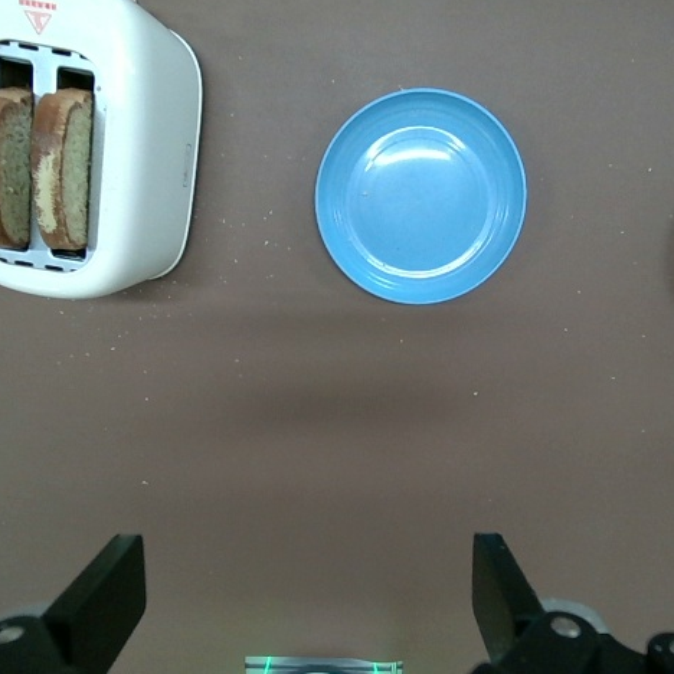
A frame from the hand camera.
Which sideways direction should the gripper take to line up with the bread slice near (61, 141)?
left

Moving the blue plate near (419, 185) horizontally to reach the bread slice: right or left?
left

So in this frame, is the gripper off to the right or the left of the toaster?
right

